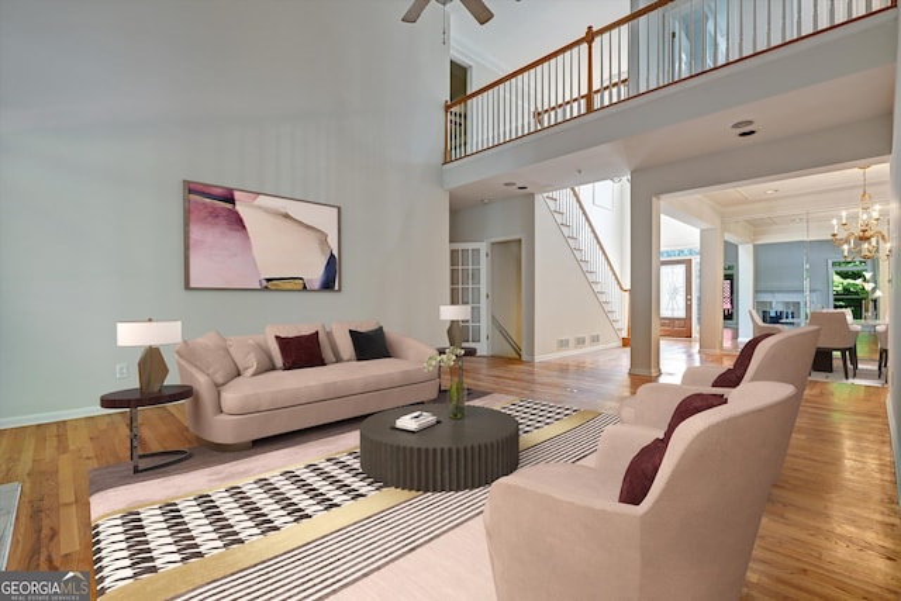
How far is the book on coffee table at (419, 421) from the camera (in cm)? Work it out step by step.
Opposite edges: (395, 429), (434, 415)
True size ≈ 25.8 cm
Size in pixels = sqrt((434 - 395)^2 + (429 - 415)^2) = 41 px
Focal length ≈ 450 px
Distance = focal length * true size / size in pixels = 450 * 25.8 / 41 = 283.2 cm
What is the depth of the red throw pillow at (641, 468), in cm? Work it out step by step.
Opposite edges: (656, 438), (627, 504)
True size ≈ 19.1 cm
Size in pixels = sqrt((656 - 627)^2 + (504 - 438)^2) = 72 px
Distance = focal length * true size / size in pixels = 450 * 19.1 / 72 = 119.4 cm
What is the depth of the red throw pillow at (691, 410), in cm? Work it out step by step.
Opposite edges: (662, 438), (724, 395)
True size ≈ 25.7 cm
Size in pixels = sqrt((724 - 662)^2 + (438 - 395)^2) = 75 px
Distance = focal length * true size / size in pixels = 450 * 25.7 / 75 = 154.2 cm
